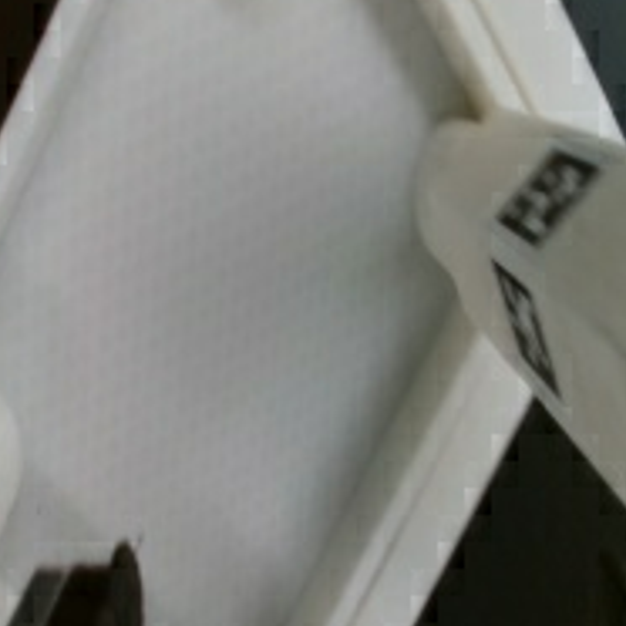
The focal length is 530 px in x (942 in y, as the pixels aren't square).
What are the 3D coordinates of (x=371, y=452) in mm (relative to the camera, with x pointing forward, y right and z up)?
(228, 25, -34)

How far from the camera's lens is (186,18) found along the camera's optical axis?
191 mm

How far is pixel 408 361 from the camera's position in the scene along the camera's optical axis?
8.83 inches

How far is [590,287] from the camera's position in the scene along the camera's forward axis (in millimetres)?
110

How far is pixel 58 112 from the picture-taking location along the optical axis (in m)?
0.186

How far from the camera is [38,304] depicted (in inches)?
7.79

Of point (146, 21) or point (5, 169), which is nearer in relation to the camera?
point (5, 169)

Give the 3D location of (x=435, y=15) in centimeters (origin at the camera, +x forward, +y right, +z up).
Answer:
(19.2, 4.5, 6.1)

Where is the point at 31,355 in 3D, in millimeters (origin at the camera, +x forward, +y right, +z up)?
(200, -103, -9)

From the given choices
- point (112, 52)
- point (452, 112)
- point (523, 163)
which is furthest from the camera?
point (452, 112)

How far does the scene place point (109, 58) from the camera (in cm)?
18.9

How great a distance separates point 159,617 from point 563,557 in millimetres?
189

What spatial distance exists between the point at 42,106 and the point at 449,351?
0.499ft

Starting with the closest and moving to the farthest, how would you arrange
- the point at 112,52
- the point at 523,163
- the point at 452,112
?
the point at 523,163 < the point at 112,52 < the point at 452,112

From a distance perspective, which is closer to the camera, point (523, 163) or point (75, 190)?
point (523, 163)

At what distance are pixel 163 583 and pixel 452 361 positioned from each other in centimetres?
12.9

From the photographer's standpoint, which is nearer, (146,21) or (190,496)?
(146,21)

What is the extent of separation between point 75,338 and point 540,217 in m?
0.162

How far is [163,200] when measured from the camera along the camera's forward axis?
199 millimetres

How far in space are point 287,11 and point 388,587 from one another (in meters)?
0.130

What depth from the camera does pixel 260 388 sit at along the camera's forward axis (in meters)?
0.216

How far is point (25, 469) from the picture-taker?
20.6 cm

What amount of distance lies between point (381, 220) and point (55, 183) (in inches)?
4.74
